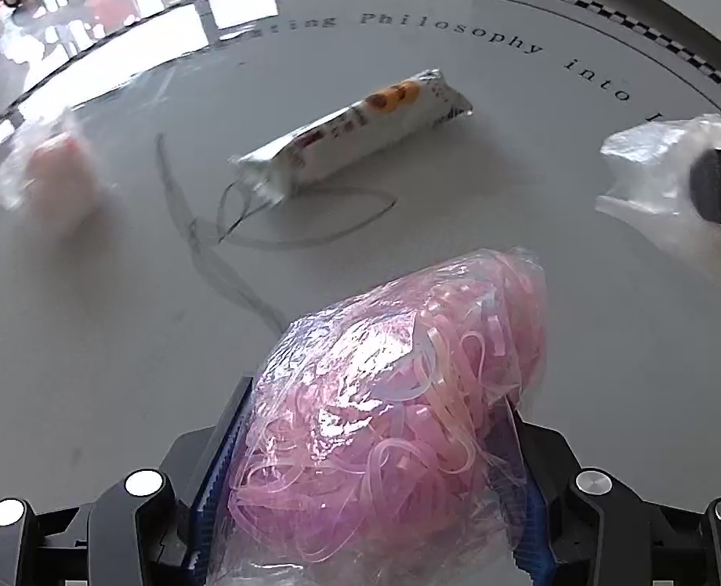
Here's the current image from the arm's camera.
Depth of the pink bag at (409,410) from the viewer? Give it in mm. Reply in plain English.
Roughly 80 mm from the viewpoint.
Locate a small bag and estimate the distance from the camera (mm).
(48,167), 249 mm
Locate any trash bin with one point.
The camera can't see the trash bin from here.
